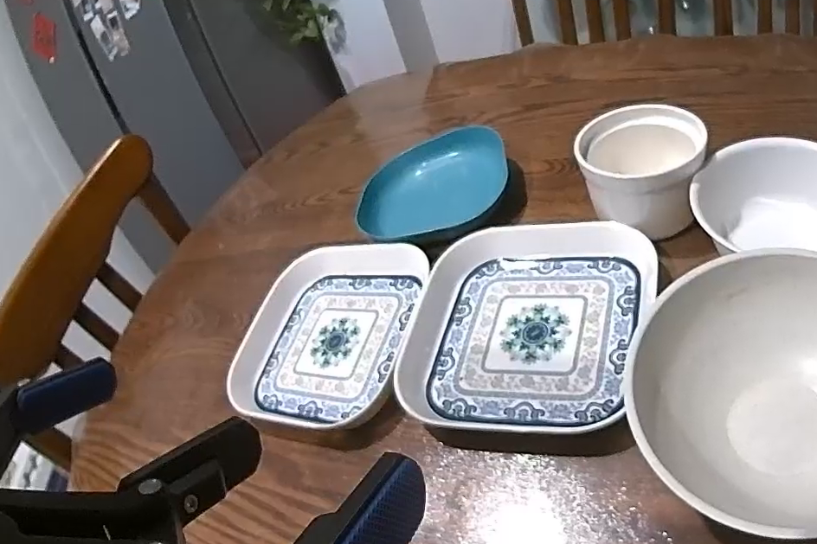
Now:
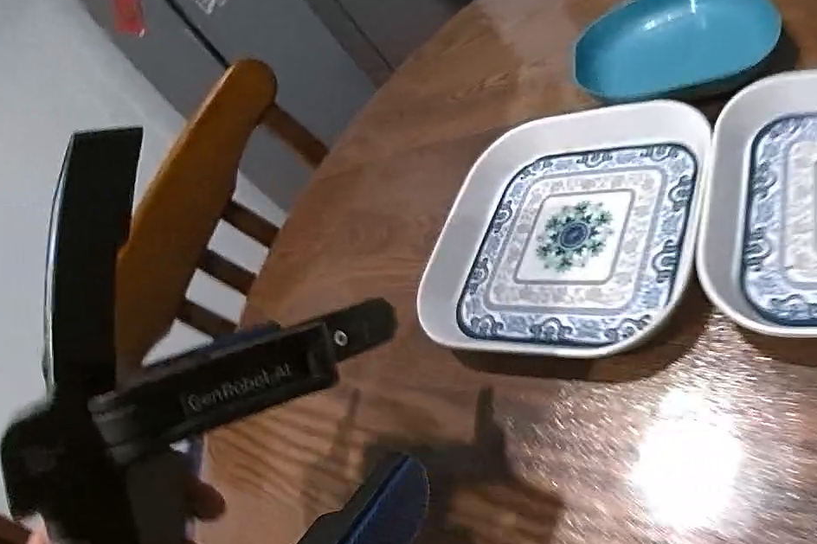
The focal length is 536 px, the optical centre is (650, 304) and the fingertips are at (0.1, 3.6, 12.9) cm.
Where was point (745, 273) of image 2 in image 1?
[432, 381]
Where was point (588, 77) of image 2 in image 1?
[370, 214]
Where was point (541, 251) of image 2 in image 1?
[313, 351]
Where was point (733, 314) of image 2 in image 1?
[410, 410]
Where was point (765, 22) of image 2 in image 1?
[499, 176]
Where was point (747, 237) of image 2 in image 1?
[439, 354]
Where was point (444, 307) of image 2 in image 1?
[247, 385]
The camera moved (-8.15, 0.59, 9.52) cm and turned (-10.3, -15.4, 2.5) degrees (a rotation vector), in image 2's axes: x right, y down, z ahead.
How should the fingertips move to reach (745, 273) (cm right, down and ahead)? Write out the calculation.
Match in image 1: (432, 381)
Lens distortion: too large to triangulate
Estimated depth: about 21.8 cm
Right of the camera = (x - centre x) * depth / focal length = (745 - 650) * 21.8 / 536 = 3.9 cm
Down from the camera = (y - centre y) * depth / focal length = (273 - 304) * 21.8 / 536 = -1.3 cm
From the fingertips = (right, down, depth) - fingertips = (3.9, -1.3, 21.8) - (0.1, 3.6, 12.9) = (3.8, -4.9, 8.9) cm
Between the fingers? no
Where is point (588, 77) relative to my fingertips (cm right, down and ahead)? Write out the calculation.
Match in image 1: (370, 214)
Lens distortion: too large to triangulate
Estimated depth: about 31.1 cm
Right of the camera: about -3.9 cm
Down from the camera: about -14.1 cm
From the fingertips = (right, down, depth) - fingertips = (-3.9, -14.1, 31.1) - (0.1, 3.6, 12.9) = (-4.0, -17.7, 18.2) cm
Between the fingers? no
